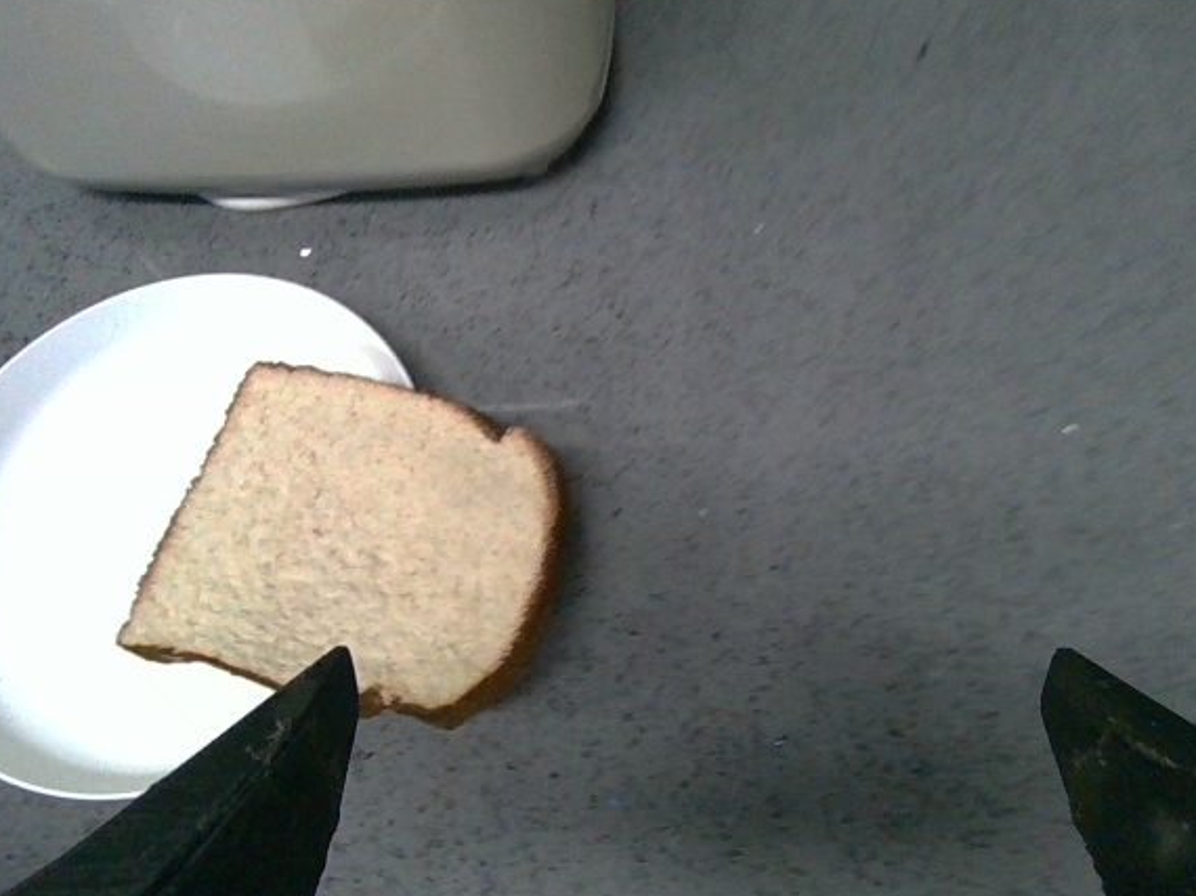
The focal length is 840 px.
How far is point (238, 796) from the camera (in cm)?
7.3
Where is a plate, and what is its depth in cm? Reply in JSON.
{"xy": [76, 452], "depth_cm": 31.0}
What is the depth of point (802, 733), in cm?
25.4
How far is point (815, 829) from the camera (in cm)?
24.3
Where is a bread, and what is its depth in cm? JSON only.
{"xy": [359, 515], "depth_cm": 26.3}
